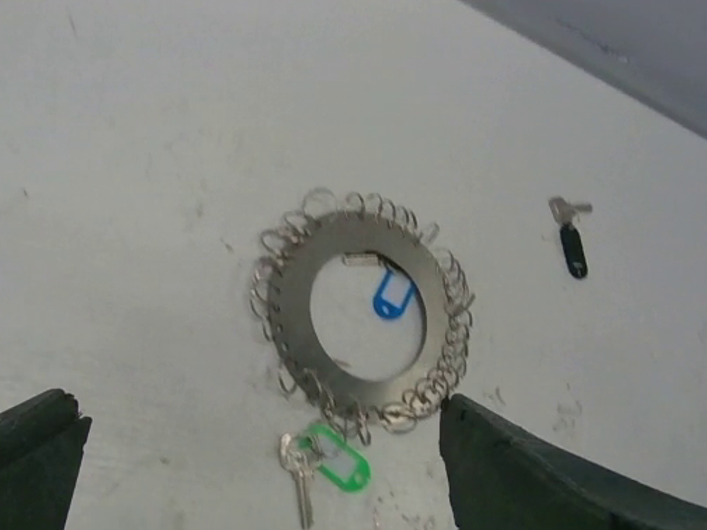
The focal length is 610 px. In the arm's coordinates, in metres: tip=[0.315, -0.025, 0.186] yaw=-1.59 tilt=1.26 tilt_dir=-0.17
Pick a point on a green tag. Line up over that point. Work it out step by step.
Green tag: at (345, 467)
Where the gripper would land: (115, 475)
Error right in the picture ~ 0.131 m
Error up in the picture ~ 0.012 m
Picture right, in the arm's axes = (cos(yaw), sin(yaw)) = (cos(-1.59), sin(-1.59)) = (-0.019, -1.000)
Picture up, in the arm's axes = (-sin(yaw), cos(yaw)) = (1.000, -0.019)
Move = error right * picture right + error up * picture up = 0.131 * (-0.019, -1.000) + 0.012 * (1.000, -0.019) = (0.010, -0.131) m
New position = tip + move = (0.315, -0.025) + (0.010, -0.131) = (0.325, -0.156) m
Distance to move = sqrt(0.010**2 + (-0.131)**2) = 0.131 m
Lined up to begin with (within 0.02 m)? 0.131 >= 0.02, so no
